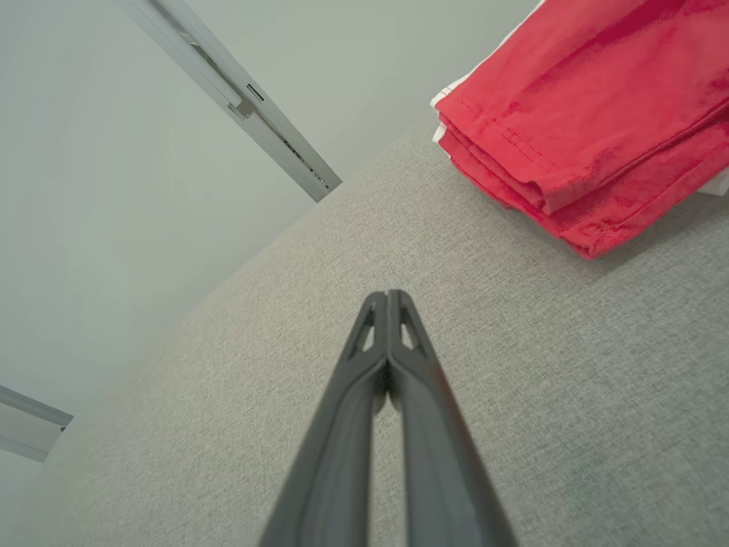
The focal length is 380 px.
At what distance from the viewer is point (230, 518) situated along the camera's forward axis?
0.800 feet

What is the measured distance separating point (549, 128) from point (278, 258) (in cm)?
31.4

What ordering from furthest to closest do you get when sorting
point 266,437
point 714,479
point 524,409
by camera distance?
point 266,437, point 524,409, point 714,479

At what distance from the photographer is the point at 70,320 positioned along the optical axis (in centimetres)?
81.0

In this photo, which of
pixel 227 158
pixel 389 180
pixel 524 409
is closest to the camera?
pixel 524 409

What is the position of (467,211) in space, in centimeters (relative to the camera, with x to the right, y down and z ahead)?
(7.4, -4.5, 26.9)

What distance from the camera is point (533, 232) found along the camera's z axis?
0.224m

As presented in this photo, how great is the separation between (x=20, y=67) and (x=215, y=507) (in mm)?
691

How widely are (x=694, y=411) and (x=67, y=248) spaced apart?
3.020 feet

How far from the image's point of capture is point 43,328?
0.811 metres

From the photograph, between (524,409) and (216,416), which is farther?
(216,416)

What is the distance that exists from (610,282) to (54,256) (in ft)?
2.984

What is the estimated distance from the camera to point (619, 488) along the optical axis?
13.8 cm

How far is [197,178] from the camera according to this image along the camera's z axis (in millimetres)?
694

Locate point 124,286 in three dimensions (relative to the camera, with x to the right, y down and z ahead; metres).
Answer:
(-0.509, 0.028, 0.790)

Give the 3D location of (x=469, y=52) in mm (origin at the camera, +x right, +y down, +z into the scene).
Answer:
(184, -387, 642)

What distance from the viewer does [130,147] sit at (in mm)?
642

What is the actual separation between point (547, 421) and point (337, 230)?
26.0cm

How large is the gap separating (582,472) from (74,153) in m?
0.806

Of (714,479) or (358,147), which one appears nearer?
(714,479)

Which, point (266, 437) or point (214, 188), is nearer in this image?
point (266, 437)

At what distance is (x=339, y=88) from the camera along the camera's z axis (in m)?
0.648

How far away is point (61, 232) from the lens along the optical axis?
0.699m
